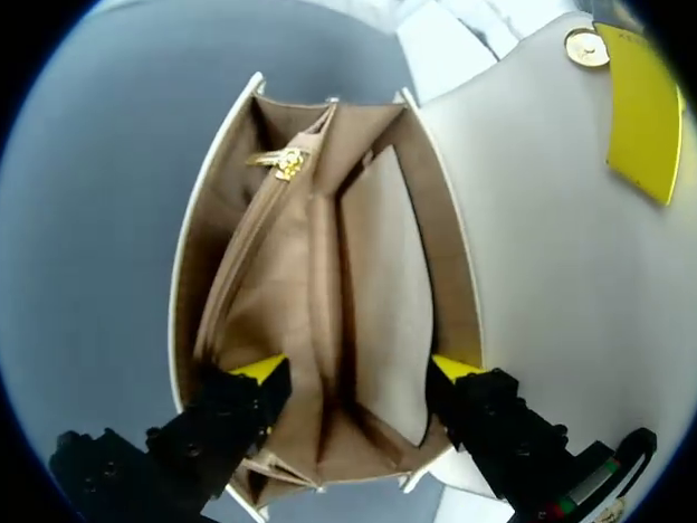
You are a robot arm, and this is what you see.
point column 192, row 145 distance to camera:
6.0 in
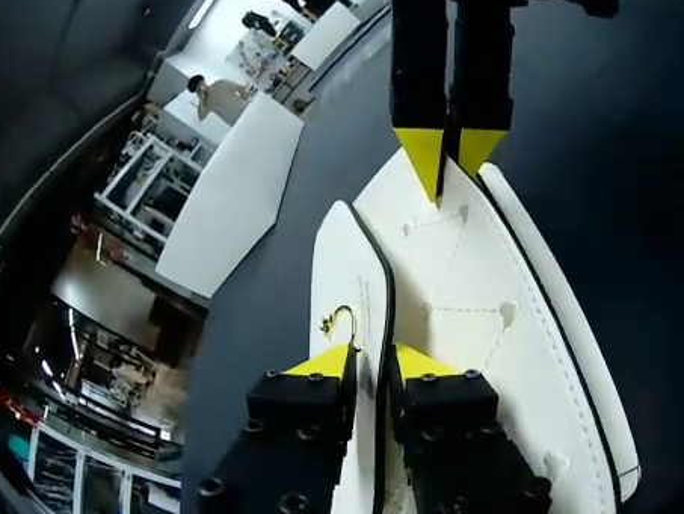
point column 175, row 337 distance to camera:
156.4 in
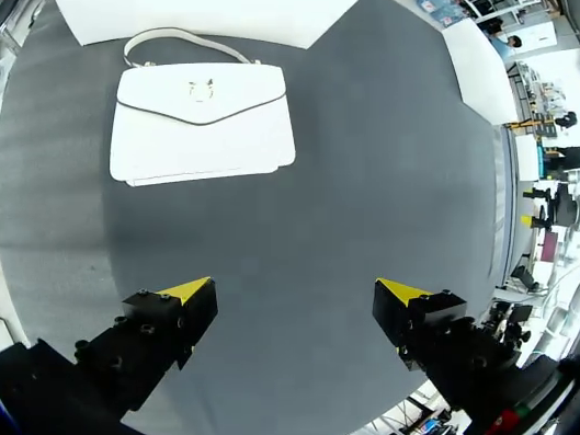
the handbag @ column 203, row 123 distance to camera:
8.1 in
